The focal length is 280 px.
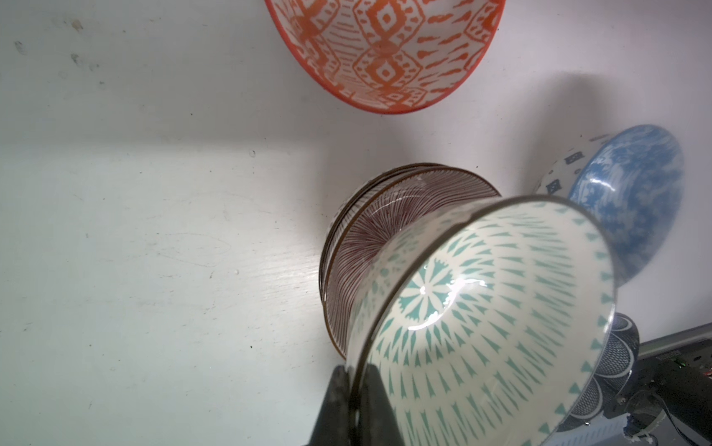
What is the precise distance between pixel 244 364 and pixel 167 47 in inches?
7.93

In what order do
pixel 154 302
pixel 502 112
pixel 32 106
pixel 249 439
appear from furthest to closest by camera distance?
pixel 249 439
pixel 502 112
pixel 154 302
pixel 32 106

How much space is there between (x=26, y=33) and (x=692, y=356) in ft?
2.375

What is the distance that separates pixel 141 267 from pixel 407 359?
0.170 meters

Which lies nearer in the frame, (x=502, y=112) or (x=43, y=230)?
(x=43, y=230)

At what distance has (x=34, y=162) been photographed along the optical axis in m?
0.150

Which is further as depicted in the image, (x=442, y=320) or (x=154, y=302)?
(x=154, y=302)

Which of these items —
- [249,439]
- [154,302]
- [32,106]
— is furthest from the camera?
[249,439]

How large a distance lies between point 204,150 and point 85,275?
0.333 ft

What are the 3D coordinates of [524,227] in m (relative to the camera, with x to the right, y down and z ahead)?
(0.073, 0.002, 0.122)

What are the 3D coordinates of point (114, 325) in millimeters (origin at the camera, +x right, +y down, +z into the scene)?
(-157, 62, 185)

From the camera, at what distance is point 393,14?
0.544 ft

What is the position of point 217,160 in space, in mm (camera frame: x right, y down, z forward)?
(-85, -36, 173)

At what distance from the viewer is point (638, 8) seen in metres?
0.220

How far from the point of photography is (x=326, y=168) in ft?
0.629

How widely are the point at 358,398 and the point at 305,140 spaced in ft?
0.476

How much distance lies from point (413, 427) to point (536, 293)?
0.082 meters

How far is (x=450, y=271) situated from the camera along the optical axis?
0.493 feet

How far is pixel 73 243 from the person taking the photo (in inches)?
6.53

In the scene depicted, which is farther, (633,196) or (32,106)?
(633,196)

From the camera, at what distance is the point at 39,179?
0.153 m

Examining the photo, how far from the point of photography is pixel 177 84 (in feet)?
0.515

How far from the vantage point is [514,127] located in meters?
0.221
